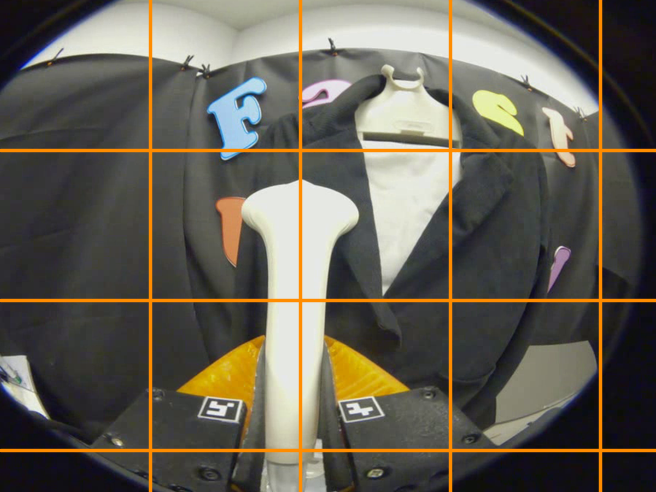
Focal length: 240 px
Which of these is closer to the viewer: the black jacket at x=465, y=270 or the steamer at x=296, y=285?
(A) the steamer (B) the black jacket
(A)

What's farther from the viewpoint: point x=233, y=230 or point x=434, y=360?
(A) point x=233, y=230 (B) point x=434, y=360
(A)

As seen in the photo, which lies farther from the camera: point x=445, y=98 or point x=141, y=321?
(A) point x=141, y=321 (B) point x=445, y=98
(A)

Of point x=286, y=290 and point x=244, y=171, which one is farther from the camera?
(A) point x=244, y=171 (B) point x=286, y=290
(A)

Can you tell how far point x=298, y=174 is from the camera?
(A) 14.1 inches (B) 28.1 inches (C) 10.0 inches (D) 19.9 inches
(C)

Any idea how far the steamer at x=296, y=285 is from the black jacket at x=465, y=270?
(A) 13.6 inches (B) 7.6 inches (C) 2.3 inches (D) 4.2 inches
(B)

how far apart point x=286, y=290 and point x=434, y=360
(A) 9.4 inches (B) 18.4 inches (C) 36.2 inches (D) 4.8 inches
(A)

